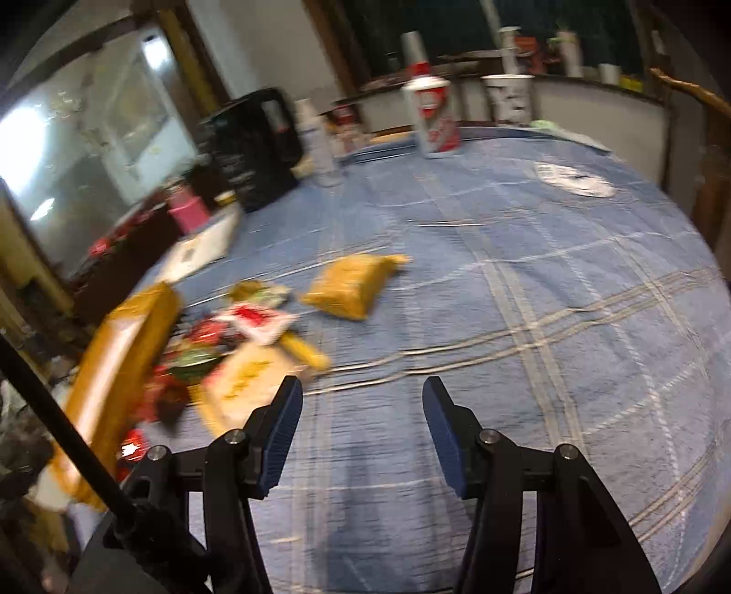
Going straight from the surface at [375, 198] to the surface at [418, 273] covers 18.1 centimeters.
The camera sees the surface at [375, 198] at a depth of 37.5 centimeters.
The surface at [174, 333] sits 31.1 centimeters from the camera.
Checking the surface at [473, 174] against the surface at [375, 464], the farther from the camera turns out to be the surface at [473, 174].
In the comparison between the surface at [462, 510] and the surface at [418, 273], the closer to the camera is the surface at [462, 510].
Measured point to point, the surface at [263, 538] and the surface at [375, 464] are 9.1 centimeters apart.
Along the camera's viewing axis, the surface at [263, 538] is 12.6 centimeters out.
